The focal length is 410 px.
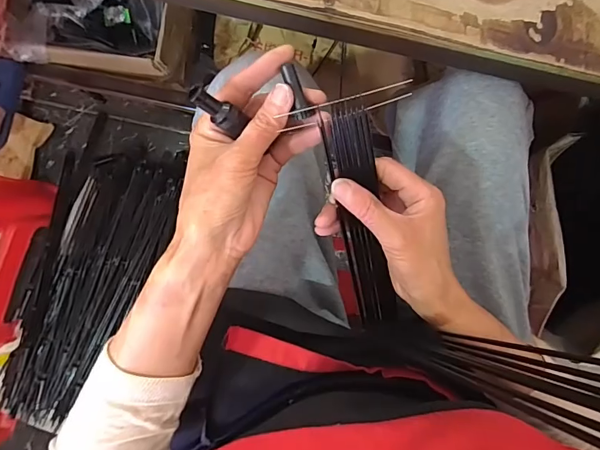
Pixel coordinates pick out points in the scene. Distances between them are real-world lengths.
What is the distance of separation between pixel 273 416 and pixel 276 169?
0.821 ft

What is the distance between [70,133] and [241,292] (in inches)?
34.74

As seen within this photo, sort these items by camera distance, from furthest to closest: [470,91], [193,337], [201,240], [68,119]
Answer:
[68,119]
[470,91]
[193,337]
[201,240]

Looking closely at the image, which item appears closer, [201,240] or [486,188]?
[201,240]

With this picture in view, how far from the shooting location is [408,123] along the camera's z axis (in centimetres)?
45.6

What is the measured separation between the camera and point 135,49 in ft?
2.938

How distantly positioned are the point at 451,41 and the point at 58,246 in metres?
1.020

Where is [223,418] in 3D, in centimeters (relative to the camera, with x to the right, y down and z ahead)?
(-6.8, 17.9, 42.5)

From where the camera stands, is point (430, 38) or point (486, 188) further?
point (486, 188)

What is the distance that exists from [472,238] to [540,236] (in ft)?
1.033

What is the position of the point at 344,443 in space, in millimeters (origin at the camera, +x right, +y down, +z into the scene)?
(29, 128, 259)

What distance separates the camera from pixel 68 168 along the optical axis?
1.070 metres

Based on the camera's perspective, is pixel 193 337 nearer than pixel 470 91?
Yes

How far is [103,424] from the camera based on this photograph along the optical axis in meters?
0.328

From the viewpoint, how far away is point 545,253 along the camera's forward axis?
617 mm

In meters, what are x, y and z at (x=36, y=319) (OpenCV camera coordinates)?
(-0.559, 0.195, 1.010)

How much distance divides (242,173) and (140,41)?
0.784 meters

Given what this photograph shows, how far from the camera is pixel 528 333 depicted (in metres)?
0.436

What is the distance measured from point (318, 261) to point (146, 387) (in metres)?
0.186

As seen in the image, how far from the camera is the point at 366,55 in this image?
0.930 meters

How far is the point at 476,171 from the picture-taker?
1.240ft

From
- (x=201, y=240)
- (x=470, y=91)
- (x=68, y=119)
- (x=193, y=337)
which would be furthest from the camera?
(x=68, y=119)

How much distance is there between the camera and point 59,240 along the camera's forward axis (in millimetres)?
1057
